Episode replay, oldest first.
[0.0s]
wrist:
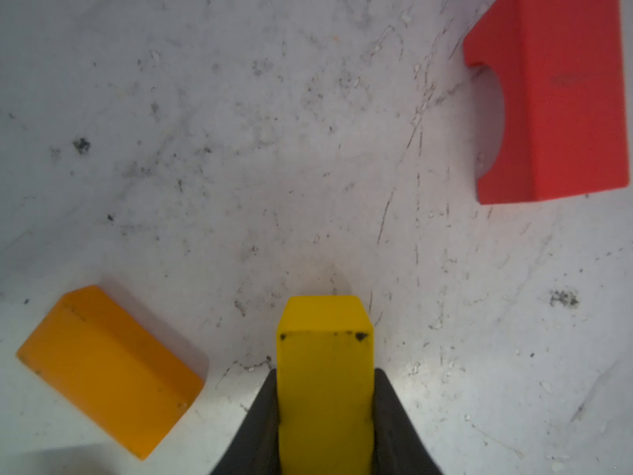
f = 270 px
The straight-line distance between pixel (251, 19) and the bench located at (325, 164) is 2.2 inches.
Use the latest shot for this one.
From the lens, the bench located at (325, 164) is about 4.1 inches away.
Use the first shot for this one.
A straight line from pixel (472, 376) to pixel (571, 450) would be 2.2 inches long.
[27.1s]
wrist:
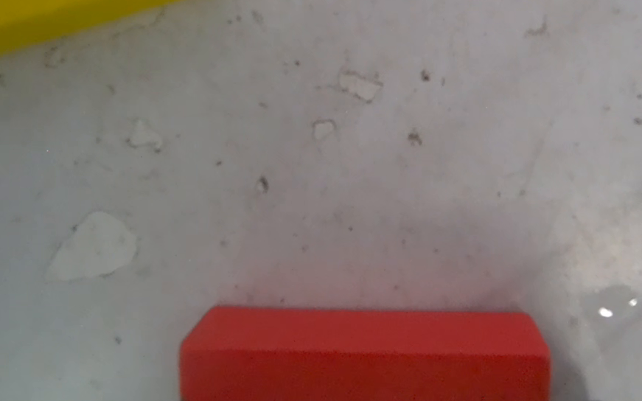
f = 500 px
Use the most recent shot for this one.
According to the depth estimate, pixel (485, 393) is 3.2 inches from the camera.
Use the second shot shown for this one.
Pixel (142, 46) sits 3.6 inches from the camera.
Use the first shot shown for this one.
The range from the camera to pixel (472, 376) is 4.4 inches.
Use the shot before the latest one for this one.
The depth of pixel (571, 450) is 4.5 inches.
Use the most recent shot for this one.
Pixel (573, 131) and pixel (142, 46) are 3.0 inches apart.
